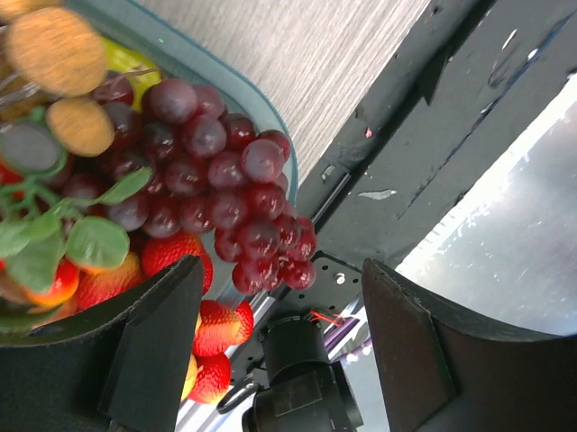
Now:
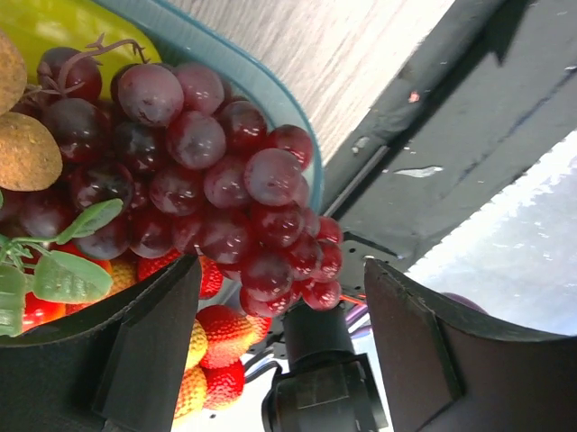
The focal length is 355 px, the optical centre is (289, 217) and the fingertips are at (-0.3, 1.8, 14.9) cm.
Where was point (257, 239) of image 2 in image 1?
[250, 212]
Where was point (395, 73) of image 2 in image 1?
[350, 111]
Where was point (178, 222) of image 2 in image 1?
[185, 203]
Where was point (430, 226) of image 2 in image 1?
[391, 245]
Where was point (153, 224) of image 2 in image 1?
[165, 207]
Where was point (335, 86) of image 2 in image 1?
[306, 120]
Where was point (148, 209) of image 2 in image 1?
[162, 195]
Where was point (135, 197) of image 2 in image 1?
[154, 182]
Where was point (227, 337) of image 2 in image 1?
[217, 322]
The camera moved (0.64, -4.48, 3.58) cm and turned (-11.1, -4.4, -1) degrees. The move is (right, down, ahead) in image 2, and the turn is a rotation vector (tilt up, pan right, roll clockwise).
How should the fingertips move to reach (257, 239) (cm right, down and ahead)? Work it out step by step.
In image 1: (250, 212)
Lens distortion: small
With the camera's turn undone = (250, 212) rotated by (11.1, 4.4, 1) degrees = (278, 142)
Disparity in y = 142 - 239 = -97 px
Pixels from centre = 142 - 217 = -75 px
Depth = (focal length * move down - pixels from centre * move ahead) / disparity = (355 * (-4.48) - (-75) * 3.58) / (-97) = (-1590.4 - (-268.5)) / (-97) = -1321.9 / (-97) = 13.6 cm
Right of the camera = (x - centre x) * depth / focal length = (257 - 289) * 13.6 / 355 = -1.2 cm
Down from the camera = (y - centre y) * depth / focal length = (239 - 217) * 13.6 / 355 = 0.8 cm
Offset = (right, down, depth) - fingertips = (-1.2, 0.8, 13.6) - (-0.3, 1.8, 14.9) = (-0.9, -1.0, -1.3) cm
Between the fingers? maybe
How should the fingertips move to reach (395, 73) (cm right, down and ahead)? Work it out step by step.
In image 1: (350, 111)
Lens distortion: small
With the camera's turn undone = (350, 111) rotated by (11.1, 4.4, 1) degrees = (388, 29)
Disparity in y = 29 - 73 = -44 px
Pixels from centre = 29 - 217 = -188 px
Depth = (focal length * move down - pixels from centre * move ahead) / disparity = (355 * (-4.48) - (-188) * 3.58) / (-44) = (-1590.4 - (-673.04)) / (-44) = -917.36 / (-44) = 20.8 cm
Right of the camera ~ 6.3 cm
Down from the camera ~ -8.6 cm
Offset = (right, down, depth) - fingertips = (6.3, -8.6, 20.8) - (-0.3, 1.8, 14.9) = (6.6, -10.4, 5.9) cm
Between the fingers? no
